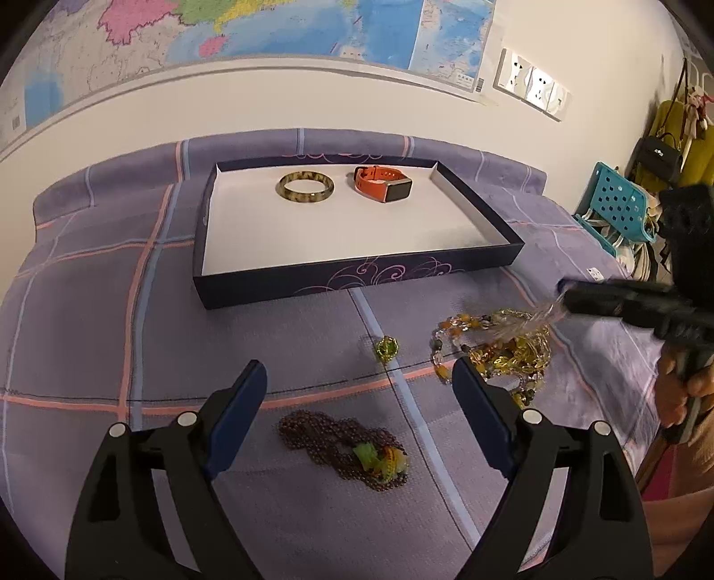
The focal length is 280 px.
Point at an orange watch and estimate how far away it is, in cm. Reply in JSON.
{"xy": [385, 184], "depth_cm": 28.0}
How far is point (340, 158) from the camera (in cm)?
31.0
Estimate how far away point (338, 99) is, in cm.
32.4
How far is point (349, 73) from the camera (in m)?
0.30
